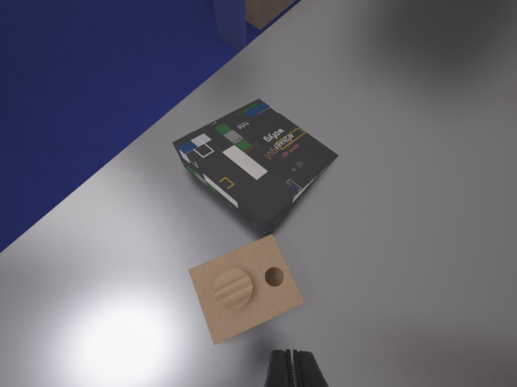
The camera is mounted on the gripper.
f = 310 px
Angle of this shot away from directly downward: 22°
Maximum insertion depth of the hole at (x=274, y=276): 2 centimeters
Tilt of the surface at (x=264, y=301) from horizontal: 0°
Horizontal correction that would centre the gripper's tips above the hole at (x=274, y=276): 6 centimeters
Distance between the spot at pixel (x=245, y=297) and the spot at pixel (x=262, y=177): 14 centimeters
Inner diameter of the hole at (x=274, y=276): 2 centimeters
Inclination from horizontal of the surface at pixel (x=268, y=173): 22°
